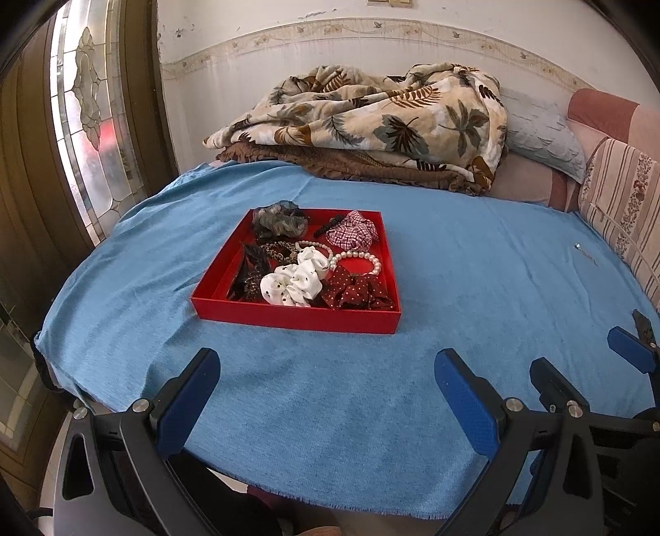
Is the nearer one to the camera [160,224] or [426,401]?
[426,401]

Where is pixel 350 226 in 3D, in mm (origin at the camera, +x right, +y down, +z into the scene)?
(36, -80, 397)

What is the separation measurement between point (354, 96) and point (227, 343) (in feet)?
2.478

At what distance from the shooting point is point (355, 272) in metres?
0.355

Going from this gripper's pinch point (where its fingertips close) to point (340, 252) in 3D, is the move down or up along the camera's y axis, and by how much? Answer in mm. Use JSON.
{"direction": "up", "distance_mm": 73}

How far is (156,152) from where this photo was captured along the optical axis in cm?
88.9

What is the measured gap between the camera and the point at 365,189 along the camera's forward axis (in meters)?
0.606

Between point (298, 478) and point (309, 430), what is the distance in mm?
47

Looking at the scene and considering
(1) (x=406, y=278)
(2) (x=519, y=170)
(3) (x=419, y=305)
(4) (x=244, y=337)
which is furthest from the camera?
(2) (x=519, y=170)

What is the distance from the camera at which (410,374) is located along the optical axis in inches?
9.07

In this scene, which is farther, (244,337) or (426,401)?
(244,337)

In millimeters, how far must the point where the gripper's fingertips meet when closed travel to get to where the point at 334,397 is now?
116

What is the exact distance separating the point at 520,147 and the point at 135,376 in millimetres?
972

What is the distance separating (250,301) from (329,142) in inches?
20.07

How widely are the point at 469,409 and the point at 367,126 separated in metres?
0.654

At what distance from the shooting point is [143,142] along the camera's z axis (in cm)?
79.5

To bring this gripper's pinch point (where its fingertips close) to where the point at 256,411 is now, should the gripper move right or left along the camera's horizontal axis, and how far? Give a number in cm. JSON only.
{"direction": "left", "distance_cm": 6.6}

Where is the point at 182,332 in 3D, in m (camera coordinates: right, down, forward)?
(-0.170, 0.065, 0.257)

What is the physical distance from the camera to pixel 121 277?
34.5cm

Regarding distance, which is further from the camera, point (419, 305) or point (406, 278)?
point (406, 278)

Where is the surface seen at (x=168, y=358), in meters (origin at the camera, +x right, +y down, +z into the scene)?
(-0.173, 0.088, 0.225)

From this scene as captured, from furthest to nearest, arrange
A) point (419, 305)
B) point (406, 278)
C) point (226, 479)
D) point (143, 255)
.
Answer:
point (143, 255) → point (406, 278) → point (419, 305) → point (226, 479)

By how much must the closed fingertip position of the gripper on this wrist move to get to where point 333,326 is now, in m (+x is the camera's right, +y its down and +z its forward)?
(0.007, 0.019, 0.140)

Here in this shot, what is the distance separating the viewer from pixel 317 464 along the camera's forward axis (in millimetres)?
170

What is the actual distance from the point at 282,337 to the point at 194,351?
10.3cm

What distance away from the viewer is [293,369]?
23.9 cm

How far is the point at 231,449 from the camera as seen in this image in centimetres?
17.8
